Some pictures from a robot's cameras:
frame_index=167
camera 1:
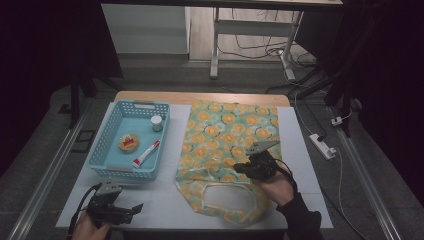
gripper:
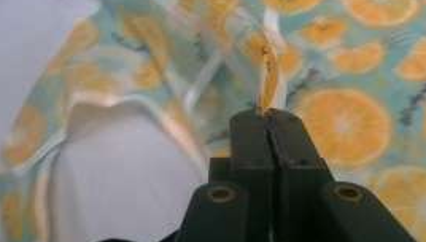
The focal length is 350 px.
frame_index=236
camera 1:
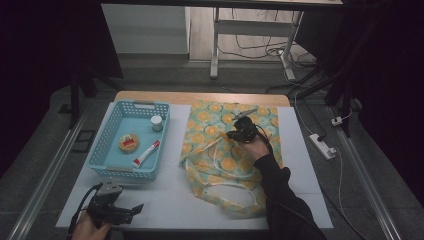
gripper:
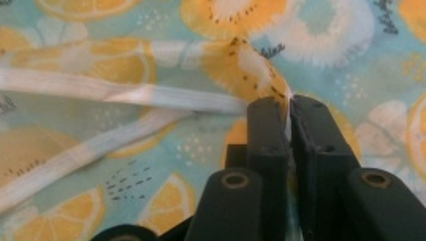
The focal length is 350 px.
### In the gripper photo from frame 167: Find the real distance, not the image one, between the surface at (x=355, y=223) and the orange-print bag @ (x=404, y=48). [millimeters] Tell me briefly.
About 178mm.

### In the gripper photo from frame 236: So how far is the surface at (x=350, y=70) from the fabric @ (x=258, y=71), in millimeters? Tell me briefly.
About 41mm apart.

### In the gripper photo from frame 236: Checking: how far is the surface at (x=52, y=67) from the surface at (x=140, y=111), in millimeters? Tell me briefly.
~34mm

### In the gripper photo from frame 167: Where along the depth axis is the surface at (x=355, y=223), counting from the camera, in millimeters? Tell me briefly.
Around 61mm.

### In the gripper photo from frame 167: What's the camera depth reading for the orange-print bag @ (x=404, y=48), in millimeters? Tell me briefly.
201mm.

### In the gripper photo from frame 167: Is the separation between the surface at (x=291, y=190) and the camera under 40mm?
no

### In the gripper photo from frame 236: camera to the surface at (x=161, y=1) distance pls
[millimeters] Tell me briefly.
Depth: 154mm.

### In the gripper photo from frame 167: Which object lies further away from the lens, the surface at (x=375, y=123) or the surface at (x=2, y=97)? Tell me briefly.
The surface at (x=2, y=97), I'd say.

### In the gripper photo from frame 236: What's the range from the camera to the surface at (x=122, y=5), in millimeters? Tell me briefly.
154mm from the camera.

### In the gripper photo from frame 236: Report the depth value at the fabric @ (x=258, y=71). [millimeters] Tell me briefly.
112mm or so.

